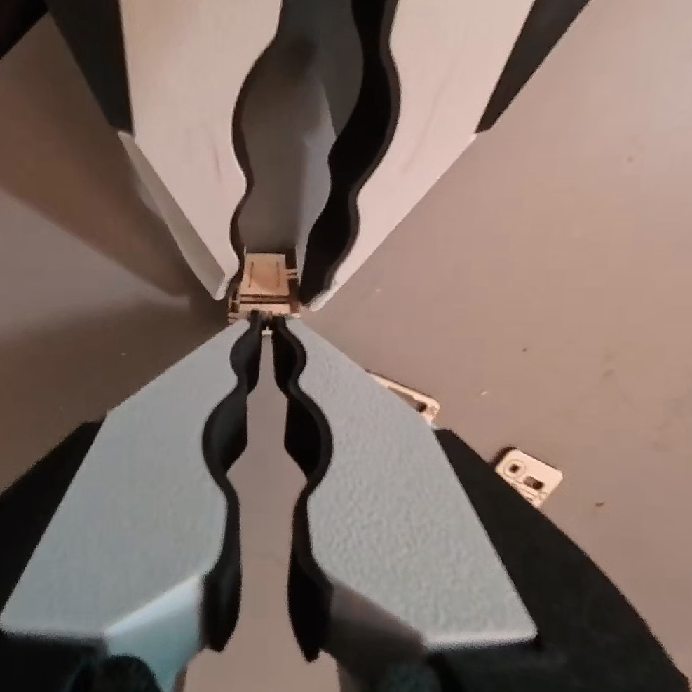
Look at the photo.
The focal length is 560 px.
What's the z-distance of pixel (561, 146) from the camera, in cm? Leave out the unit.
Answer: 16.9
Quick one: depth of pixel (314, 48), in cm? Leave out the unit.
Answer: 15.3
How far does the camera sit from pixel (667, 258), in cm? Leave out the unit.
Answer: 18.3
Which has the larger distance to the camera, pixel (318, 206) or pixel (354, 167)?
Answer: pixel (318, 206)
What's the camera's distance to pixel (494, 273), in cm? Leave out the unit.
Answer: 18.0
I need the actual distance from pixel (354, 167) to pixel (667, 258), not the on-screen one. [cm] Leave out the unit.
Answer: 11.2
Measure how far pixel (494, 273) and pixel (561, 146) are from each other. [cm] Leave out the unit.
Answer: 3.8
